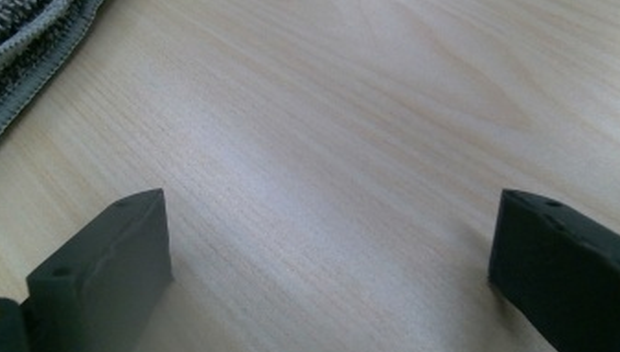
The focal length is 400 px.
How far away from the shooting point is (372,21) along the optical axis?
0.147 meters

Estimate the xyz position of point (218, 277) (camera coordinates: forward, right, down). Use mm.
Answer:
(99, -23, 25)

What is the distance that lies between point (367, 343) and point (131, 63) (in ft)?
0.379

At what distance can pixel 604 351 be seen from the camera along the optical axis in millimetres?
63

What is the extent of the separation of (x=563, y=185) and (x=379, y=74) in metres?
0.064

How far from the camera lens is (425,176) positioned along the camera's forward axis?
115mm

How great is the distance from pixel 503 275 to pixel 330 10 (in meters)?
0.109

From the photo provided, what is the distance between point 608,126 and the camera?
12.6cm

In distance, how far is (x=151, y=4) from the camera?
0.151m

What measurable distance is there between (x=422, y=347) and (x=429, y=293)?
0.013 meters

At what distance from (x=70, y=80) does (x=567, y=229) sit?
0.475 feet

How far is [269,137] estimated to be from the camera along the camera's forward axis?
0.396ft

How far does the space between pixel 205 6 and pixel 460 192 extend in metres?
0.113

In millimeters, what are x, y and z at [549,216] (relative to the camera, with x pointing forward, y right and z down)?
(75, 44, 8)

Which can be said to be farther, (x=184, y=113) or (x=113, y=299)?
(x=184, y=113)

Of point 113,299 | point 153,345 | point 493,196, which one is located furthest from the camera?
point 493,196

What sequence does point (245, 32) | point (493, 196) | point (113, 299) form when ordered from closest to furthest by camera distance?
point (113, 299), point (493, 196), point (245, 32)

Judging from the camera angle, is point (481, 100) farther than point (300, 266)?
Yes

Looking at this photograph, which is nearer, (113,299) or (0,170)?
(113,299)

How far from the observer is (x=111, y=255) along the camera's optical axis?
0.064 meters

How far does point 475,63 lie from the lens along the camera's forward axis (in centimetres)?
13.8

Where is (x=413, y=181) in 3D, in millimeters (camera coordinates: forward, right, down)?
(114, 29, 2)

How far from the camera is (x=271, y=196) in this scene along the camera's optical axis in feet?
0.363
